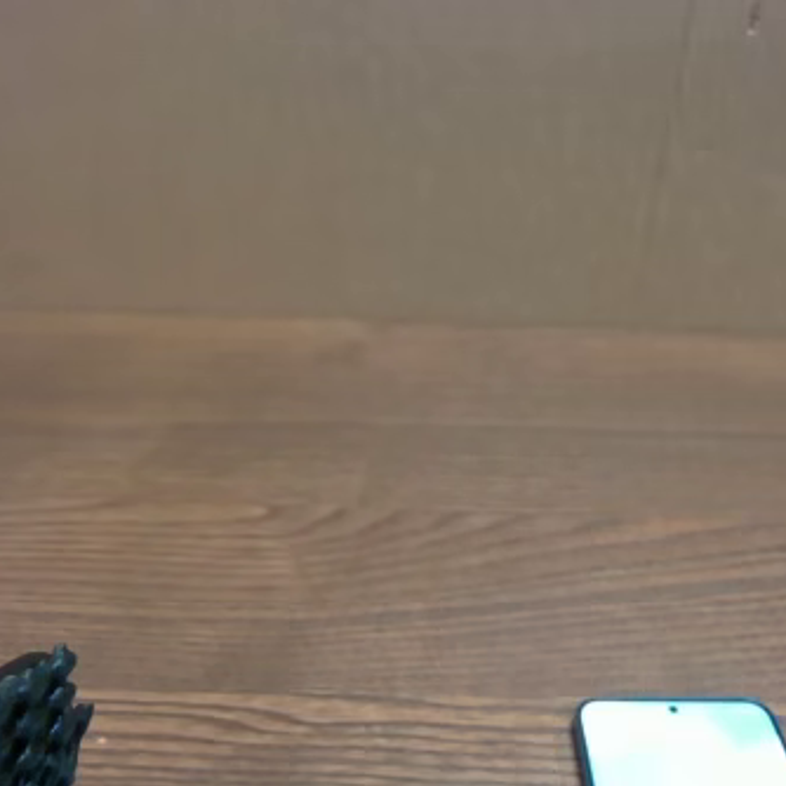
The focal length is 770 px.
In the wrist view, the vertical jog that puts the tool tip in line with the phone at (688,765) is 157 mm down.
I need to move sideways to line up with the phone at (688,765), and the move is 89 mm to the right.
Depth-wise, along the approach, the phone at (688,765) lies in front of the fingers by 121 mm.
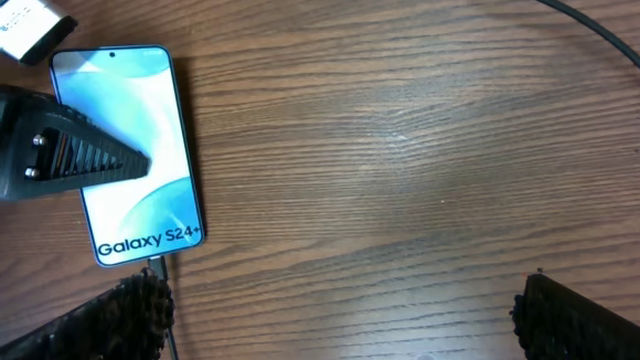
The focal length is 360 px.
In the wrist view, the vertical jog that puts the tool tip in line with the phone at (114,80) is 15 mm up.
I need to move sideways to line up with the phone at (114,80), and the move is 178 mm to the left.
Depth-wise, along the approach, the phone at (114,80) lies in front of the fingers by 193 mm.
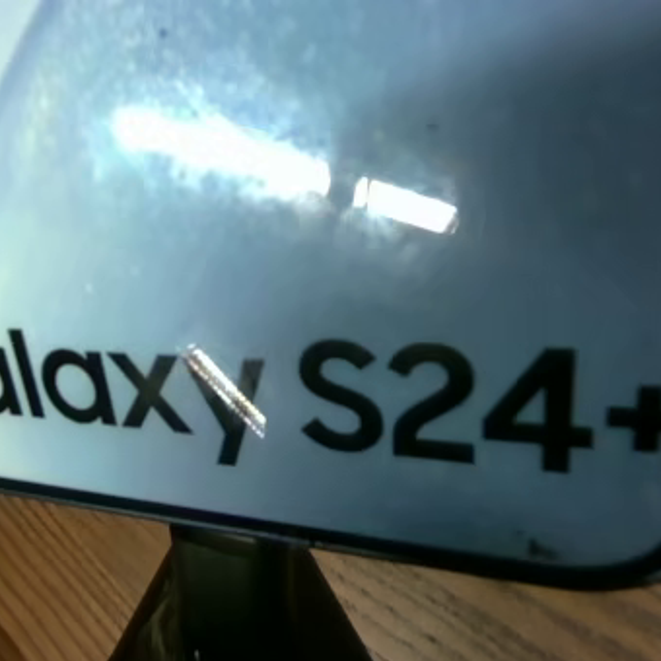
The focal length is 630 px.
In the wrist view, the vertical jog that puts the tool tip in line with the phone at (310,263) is 57 mm up.
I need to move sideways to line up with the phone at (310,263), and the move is 4 mm to the right.
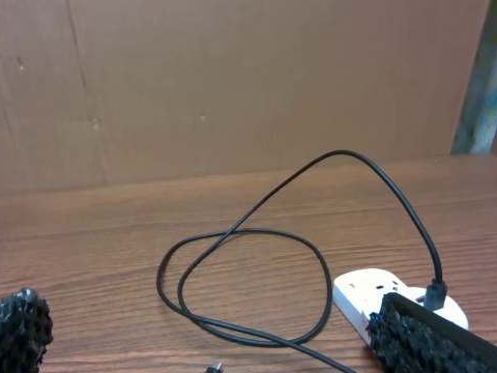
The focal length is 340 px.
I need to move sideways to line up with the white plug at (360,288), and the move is 135 mm to the right.
